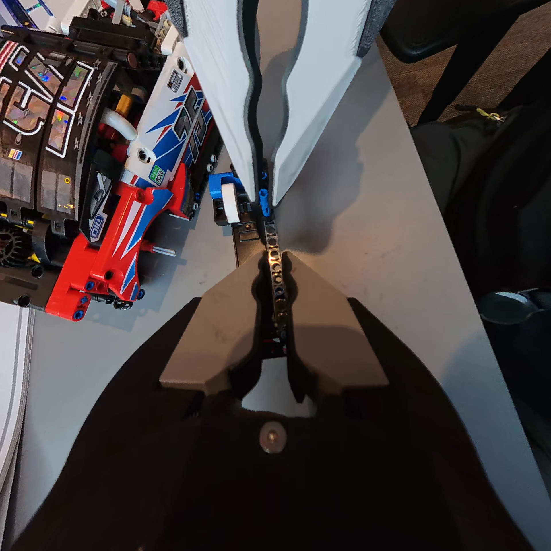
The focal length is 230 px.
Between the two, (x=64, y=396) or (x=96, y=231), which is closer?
(x=96, y=231)

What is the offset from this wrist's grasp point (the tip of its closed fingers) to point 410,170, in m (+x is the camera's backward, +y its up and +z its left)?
(-0.023, 0.064, -0.102)

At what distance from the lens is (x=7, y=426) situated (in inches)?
5.97

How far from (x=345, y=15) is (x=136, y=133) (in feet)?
0.39

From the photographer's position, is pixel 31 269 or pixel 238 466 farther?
pixel 31 269

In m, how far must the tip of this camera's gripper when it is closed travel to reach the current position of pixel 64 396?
0.17

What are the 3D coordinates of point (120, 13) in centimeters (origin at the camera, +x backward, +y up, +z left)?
(-16.2, 18.4, 10.9)

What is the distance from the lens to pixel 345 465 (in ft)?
0.15

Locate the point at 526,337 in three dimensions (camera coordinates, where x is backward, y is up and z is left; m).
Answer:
(-0.186, -0.050, -0.203)

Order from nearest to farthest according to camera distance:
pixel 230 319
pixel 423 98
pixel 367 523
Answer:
1. pixel 367 523
2. pixel 230 319
3. pixel 423 98

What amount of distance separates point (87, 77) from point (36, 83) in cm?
2.6

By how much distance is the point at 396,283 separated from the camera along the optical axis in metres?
0.16

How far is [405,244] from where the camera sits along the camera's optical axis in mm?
167

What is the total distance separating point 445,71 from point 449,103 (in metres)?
0.06

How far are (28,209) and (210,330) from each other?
13.0 centimetres

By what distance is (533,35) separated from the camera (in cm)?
96.9

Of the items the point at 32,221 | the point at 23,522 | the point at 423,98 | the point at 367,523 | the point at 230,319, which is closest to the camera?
the point at 367,523

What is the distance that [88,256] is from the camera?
4.89 inches

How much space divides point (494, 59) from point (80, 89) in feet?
5.05

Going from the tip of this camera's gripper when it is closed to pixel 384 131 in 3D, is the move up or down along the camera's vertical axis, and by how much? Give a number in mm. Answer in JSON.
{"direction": "up", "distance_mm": 98}

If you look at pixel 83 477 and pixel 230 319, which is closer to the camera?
pixel 83 477

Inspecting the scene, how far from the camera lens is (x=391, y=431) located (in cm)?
5.4

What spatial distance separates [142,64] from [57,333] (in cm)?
18.4

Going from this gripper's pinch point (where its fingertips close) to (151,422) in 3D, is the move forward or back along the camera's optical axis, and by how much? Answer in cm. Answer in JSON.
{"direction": "back", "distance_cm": 9.6}

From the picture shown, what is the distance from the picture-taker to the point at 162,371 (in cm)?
6.7

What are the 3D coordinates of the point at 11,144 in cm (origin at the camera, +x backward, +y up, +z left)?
(-11.4, 6.5, 13.1)

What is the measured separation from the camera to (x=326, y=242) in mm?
169
